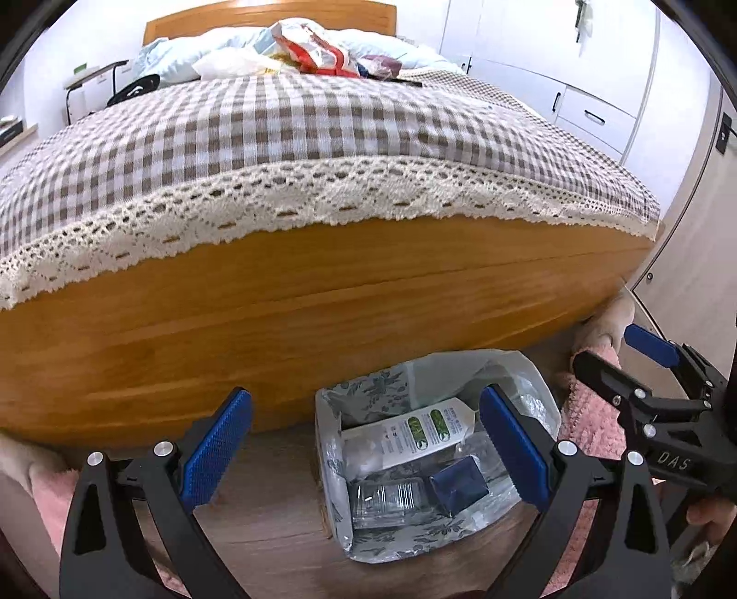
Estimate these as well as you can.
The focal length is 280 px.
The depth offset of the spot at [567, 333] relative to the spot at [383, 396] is 317 mm.
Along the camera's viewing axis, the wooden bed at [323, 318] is 205 mm out.
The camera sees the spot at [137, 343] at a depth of 155 mm.
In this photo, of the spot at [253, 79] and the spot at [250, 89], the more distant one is the spot at [253, 79].
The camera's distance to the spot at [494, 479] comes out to 289 mm.
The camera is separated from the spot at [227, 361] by 207 mm.
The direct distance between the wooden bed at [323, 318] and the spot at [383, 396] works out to 172 mm.
